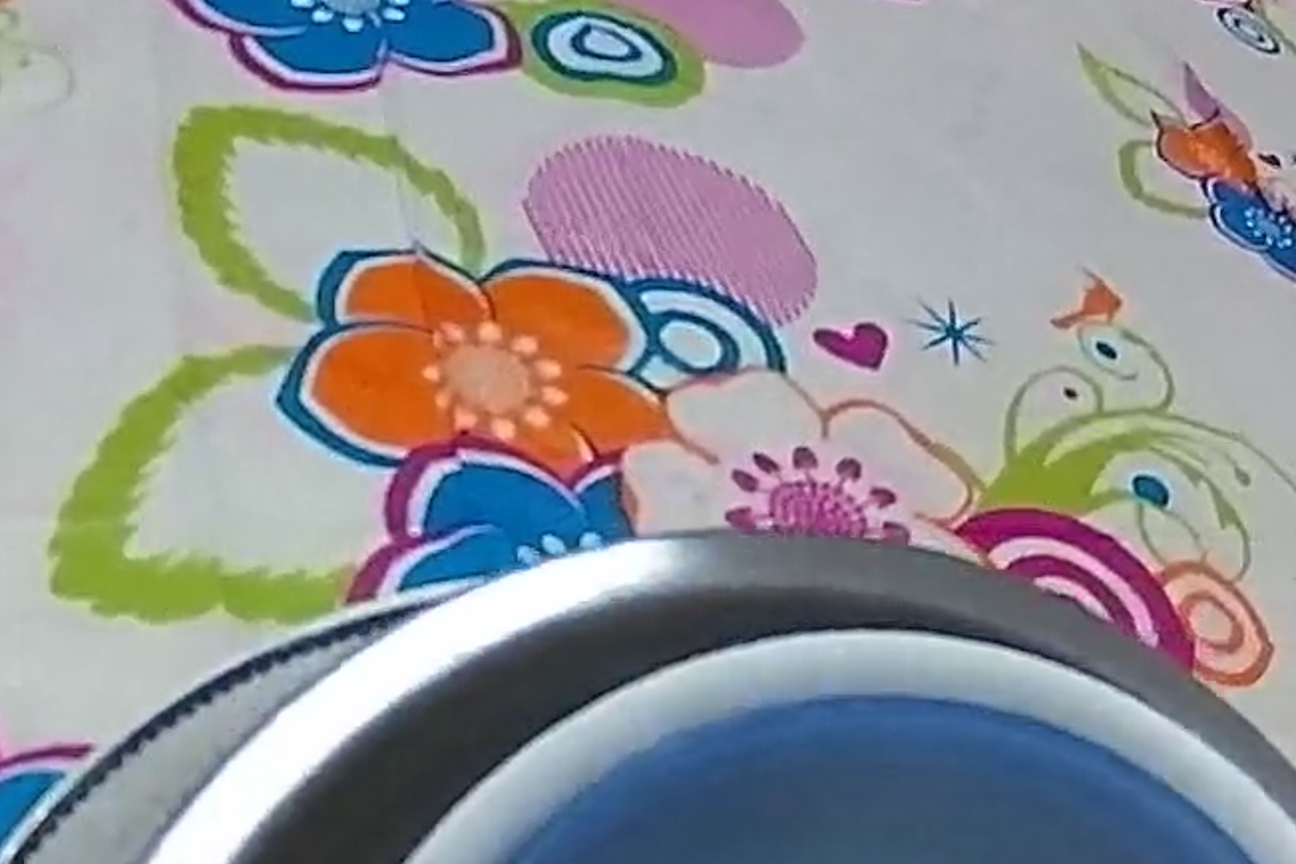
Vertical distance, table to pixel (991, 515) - 0 cm.
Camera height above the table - 19 cm.
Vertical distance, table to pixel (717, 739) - 8 cm.
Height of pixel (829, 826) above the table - 7 cm.
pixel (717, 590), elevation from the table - 8 cm.
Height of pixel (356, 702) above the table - 8 cm.
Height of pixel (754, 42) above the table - 0 cm.
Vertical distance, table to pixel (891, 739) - 8 cm.
